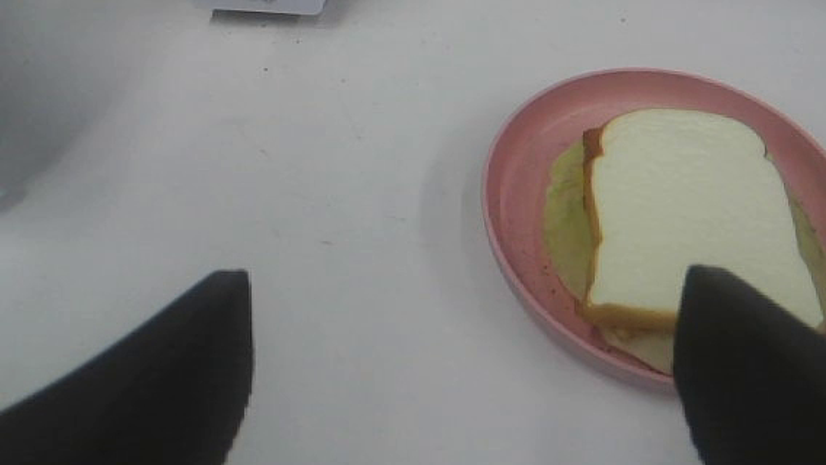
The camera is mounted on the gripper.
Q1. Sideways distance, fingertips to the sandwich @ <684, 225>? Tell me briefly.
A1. About 11.6 cm right.

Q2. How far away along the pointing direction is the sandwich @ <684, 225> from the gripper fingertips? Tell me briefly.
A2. I'd say 22.4 cm.

